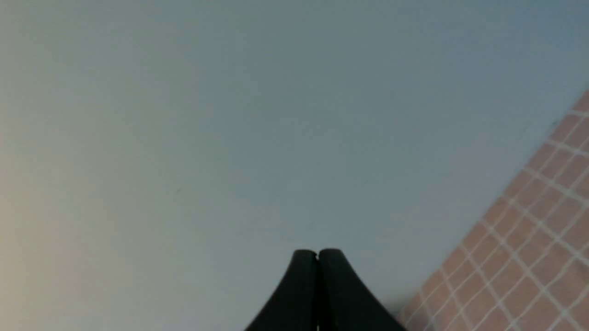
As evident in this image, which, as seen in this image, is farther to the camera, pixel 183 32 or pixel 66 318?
pixel 66 318

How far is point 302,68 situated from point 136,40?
0.618 feet

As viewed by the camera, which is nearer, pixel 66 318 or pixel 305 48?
pixel 305 48

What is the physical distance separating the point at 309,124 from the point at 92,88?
0.258 metres

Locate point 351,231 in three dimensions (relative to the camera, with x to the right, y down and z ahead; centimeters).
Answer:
(6.7, 8.2, 58.1)

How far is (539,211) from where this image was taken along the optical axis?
522 millimetres

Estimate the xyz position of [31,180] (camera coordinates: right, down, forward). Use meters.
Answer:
(-0.345, 0.010, 0.534)

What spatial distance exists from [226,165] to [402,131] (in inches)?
8.95

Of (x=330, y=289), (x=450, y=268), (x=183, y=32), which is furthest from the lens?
(x=450, y=268)

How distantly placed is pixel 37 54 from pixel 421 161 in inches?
18.85

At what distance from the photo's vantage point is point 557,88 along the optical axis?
1.754 ft

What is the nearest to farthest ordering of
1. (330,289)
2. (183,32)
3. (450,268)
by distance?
(330,289), (183,32), (450,268)

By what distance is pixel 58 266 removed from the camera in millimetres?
580

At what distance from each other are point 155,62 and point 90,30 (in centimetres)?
7.5

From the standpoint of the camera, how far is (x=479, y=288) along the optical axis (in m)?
0.537

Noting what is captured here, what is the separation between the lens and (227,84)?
1.598ft

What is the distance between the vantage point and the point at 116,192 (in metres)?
0.538

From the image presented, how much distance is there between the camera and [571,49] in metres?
0.522

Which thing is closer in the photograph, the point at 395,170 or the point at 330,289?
the point at 330,289

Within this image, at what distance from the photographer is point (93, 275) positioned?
588 mm

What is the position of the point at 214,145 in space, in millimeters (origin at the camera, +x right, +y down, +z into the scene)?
(-110, -34, 517)

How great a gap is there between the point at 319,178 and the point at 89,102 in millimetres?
293

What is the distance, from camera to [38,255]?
572 mm
